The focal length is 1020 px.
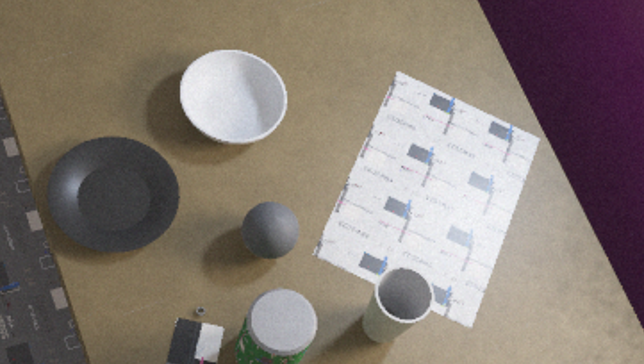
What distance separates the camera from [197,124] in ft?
4.003

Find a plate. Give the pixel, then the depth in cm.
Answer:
(113,195), 119.4 cm

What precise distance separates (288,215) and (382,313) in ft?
0.533

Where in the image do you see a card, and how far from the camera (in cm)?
(191, 359), 112.6 cm

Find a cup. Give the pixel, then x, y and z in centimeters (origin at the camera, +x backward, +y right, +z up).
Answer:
(400, 300), at (-117.4, 9.1, -13.8)

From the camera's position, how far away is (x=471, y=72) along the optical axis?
1384 mm

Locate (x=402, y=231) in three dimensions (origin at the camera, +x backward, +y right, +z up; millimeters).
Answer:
(-1253, 99, -61)

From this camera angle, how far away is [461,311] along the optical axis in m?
1.219

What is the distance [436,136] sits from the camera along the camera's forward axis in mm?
1326

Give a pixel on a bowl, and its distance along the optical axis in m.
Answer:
[232, 97], 1.287 m

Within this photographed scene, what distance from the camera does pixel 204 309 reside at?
1.151m

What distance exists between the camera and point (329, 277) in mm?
1205

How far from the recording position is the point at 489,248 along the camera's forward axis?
1.266 metres

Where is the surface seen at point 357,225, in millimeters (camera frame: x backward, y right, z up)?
(-1244, 44, -54)

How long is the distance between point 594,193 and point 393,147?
0.358 meters

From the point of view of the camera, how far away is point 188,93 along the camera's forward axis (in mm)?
1258
